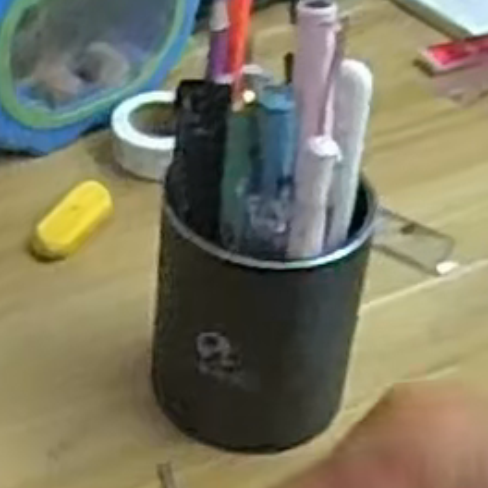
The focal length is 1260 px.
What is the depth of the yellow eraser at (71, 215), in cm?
60.4
